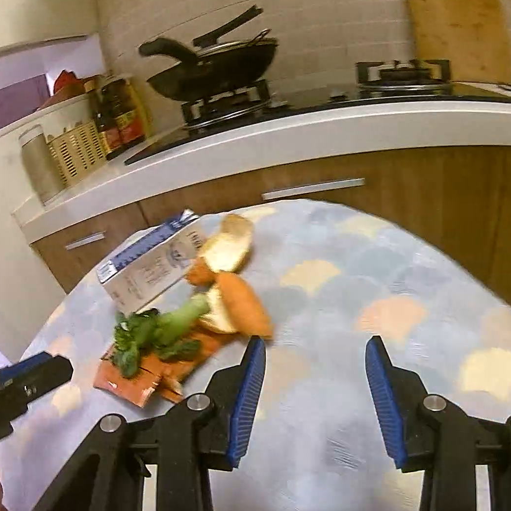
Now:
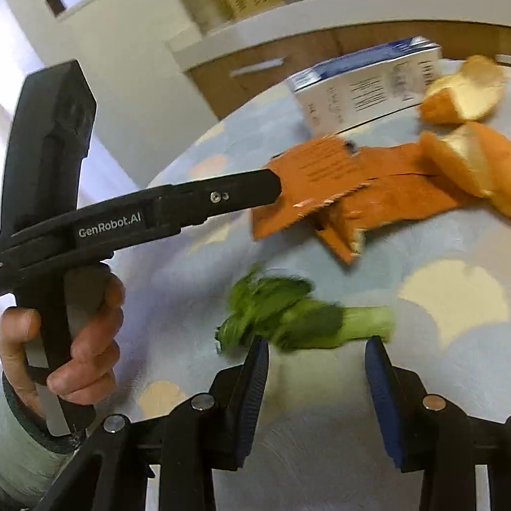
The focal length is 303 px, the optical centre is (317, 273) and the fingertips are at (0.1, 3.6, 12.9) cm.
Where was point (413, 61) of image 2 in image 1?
[182, 236]
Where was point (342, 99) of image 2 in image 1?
[136, 281]
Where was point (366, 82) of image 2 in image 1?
[151, 263]
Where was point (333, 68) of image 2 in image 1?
[126, 257]
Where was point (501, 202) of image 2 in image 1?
[245, 333]
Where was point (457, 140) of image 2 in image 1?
[211, 296]
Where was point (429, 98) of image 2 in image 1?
[191, 269]
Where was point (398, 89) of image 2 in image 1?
[177, 260]
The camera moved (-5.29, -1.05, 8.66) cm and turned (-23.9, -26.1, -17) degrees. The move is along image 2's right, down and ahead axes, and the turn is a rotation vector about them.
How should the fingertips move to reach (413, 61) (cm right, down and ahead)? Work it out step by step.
In image 1: (182, 236)
Lens distortion: too large to triangulate
Estimated depth ≈ 19.6 cm
Right of the camera ≈ 7.9 cm
Down from the camera ≈ -17.6 cm
Offset = (right, down, depth) − fingertips = (7.9, -17.6, 19.6) − (0.1, 3.6, 12.9) = (7.8, -21.2, 6.7) cm
Between the fingers? no
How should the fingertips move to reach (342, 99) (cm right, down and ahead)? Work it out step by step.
In image 1: (136, 281)
Lens distortion: too large to triangulate
Estimated depth ≈ 21.6 cm
Right of the camera ≈ 2.0 cm
Down from the camera ≈ -14.1 cm
Offset = (right, down, depth) − fingertips = (2.0, -14.1, 21.6) − (0.1, 3.6, 12.9) = (1.9, -17.7, 8.7) cm
Between the fingers? no
